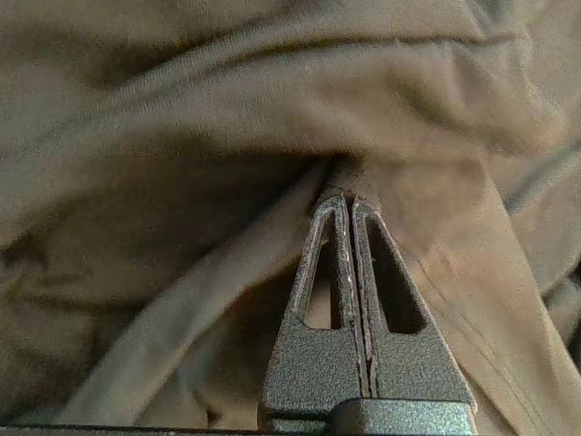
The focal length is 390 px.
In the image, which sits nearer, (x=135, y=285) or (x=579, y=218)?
(x=135, y=285)

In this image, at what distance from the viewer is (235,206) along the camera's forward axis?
13.6 centimetres

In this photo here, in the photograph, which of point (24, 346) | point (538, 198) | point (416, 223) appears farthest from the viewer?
point (538, 198)

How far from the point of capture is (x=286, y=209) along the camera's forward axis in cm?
13.4

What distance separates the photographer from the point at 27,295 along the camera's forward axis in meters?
0.116

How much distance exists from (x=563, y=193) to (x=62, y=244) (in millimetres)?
271

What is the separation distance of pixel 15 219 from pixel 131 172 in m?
0.030

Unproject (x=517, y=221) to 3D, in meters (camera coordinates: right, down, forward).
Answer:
(0.134, 0.002, 0.224)

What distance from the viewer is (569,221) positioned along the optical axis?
9.81 inches

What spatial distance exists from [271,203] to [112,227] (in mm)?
51

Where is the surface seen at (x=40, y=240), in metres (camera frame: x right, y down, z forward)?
(-0.071, 0.006, 0.114)

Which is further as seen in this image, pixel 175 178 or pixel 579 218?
pixel 579 218

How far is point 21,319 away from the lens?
11.5cm

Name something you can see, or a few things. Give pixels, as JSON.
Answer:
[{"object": "dark fabric", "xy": [165, 122]}]

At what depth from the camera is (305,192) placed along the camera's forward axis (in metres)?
0.135

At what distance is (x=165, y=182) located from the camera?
121 mm

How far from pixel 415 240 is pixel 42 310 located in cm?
13.3

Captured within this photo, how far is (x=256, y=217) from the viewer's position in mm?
138
